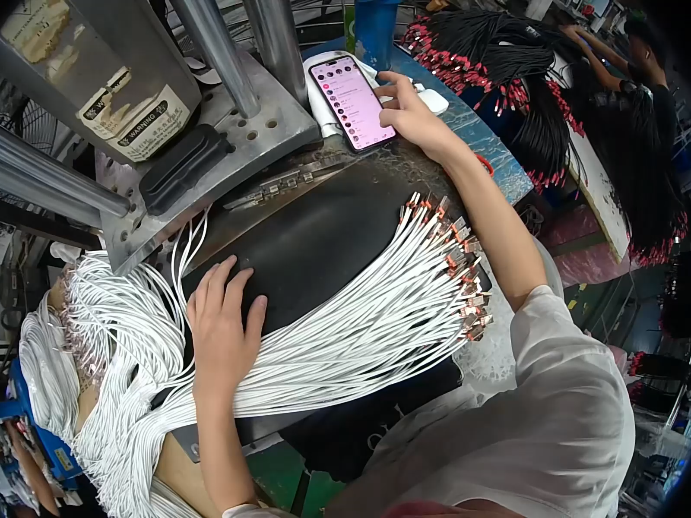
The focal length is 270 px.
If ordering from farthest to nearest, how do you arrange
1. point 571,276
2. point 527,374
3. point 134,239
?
point 571,276 > point 527,374 > point 134,239

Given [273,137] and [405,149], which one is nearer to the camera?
[273,137]

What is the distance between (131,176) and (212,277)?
17.0 cm

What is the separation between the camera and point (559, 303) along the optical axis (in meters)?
0.257

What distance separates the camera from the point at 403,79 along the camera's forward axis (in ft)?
1.009

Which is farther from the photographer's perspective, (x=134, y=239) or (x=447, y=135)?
(x=447, y=135)

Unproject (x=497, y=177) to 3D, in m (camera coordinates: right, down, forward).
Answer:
(0.246, -0.133, 0.363)

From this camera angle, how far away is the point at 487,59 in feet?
1.423

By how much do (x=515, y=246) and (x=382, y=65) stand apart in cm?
33.8

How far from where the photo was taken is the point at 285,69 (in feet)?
0.897

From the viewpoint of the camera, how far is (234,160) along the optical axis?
23.6 cm

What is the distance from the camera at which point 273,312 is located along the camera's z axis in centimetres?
32.7

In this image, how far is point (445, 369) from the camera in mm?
505

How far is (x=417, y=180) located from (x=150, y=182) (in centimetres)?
33.7

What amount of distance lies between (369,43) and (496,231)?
32.2 cm

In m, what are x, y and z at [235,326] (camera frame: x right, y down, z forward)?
(-0.122, 0.076, 0.273)

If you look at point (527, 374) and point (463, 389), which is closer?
point (527, 374)

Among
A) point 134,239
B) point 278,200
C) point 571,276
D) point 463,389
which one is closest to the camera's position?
point 134,239

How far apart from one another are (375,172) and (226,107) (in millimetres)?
217

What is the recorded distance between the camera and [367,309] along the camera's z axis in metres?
0.310

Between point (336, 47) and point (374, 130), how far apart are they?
26.6 centimetres

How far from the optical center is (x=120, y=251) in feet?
0.718

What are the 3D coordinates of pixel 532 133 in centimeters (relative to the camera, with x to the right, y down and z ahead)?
(42.7, -28.7, 44.2)
